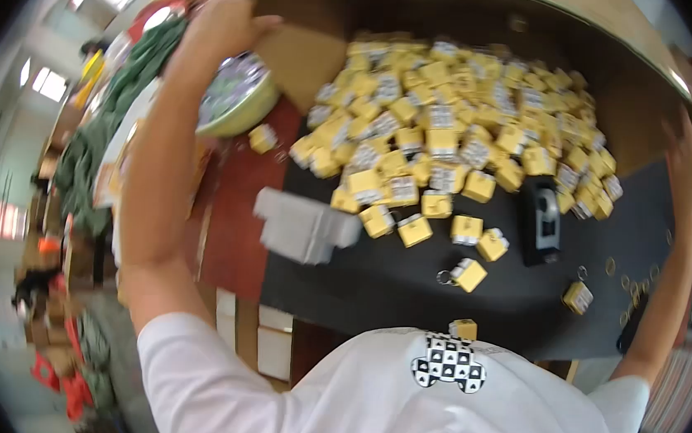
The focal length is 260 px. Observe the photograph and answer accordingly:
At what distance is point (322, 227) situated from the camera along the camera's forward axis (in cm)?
43.2

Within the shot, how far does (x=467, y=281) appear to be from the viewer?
0.358 meters

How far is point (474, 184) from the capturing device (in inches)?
15.46

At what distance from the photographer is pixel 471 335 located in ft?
1.097

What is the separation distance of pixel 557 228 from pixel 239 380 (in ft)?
1.615

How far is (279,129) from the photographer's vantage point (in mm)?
585

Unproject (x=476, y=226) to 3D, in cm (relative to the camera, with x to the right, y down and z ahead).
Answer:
(20.9, 1.4, 37.4)

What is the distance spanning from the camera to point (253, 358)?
2.756 ft

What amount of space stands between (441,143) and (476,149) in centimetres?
5.9

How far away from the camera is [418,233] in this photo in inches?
15.69

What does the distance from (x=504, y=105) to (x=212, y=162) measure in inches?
27.64

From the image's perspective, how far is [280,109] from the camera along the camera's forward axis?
605mm

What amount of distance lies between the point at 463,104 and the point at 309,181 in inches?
17.41

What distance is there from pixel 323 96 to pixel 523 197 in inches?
17.41

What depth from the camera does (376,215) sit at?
1.371ft

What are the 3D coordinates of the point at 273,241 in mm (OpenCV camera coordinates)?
(-135, 45, 461)

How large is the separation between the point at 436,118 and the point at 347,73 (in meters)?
0.249

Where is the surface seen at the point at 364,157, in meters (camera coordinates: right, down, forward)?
(0.030, -0.096, 0.410)
